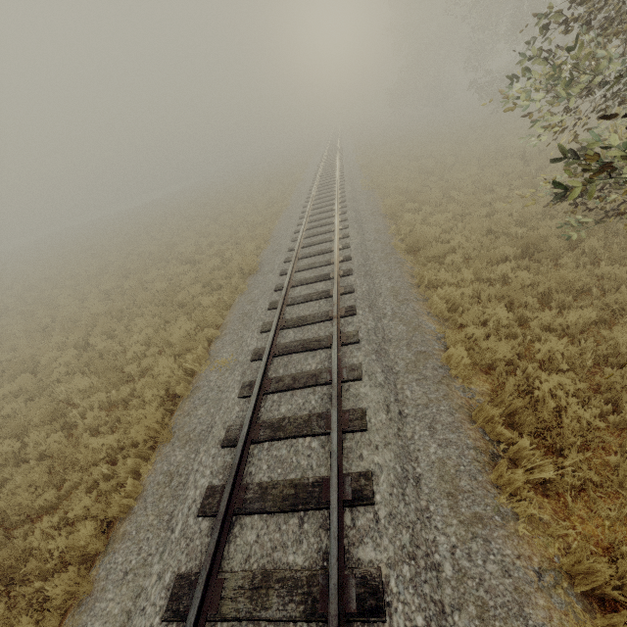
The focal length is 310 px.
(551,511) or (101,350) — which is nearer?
(551,511)

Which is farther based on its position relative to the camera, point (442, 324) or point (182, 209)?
point (182, 209)

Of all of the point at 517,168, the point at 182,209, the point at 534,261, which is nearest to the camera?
the point at 534,261

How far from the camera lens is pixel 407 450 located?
15.0 feet

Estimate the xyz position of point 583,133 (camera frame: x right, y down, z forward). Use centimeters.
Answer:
(1319, -879, 1532)

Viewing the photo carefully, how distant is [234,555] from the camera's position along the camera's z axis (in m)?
3.91

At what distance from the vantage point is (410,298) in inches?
309

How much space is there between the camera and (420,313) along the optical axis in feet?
24.1

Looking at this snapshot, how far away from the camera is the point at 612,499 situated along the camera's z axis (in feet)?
12.9

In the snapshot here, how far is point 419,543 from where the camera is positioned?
3580 mm

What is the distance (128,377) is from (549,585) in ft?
32.7

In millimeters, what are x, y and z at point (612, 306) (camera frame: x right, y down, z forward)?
(5747, -141, 6020)

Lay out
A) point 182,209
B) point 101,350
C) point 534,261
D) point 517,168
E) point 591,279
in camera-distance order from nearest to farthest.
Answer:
point 591,279, point 534,261, point 101,350, point 517,168, point 182,209

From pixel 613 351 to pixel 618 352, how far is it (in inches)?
3.7

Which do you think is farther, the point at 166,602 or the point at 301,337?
the point at 301,337

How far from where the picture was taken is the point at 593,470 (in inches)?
153

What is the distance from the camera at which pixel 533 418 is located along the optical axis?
14.5ft

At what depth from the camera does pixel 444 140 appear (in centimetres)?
2502

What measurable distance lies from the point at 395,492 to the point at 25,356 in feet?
45.1

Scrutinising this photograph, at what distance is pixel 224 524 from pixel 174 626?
1.02m

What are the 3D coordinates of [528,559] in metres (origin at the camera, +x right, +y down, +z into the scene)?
(2.29, 2.62, 3.34)
